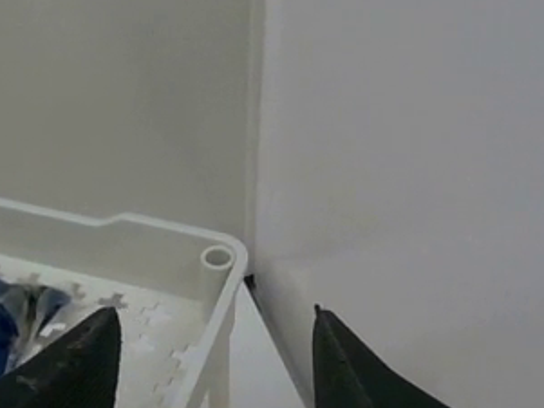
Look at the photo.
distance camera the spot at pixel x=158, y=327
[inches] No need to be exact.
About 14 inches
Compare the depth of the surface at x=241, y=372 and the surface at x=403, y=246. Which is farther?
The surface at x=241, y=372
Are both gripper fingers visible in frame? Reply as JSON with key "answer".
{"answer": "yes"}
Say which is more distant from the camera: the surface at x=432, y=129 or the surface at x=31, y=53.
The surface at x=31, y=53
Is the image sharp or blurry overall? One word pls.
Blurry
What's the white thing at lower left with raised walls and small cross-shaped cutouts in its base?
It's a white plastic bin or tray.
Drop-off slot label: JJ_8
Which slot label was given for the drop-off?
The drop-off slot label is JJ_8.
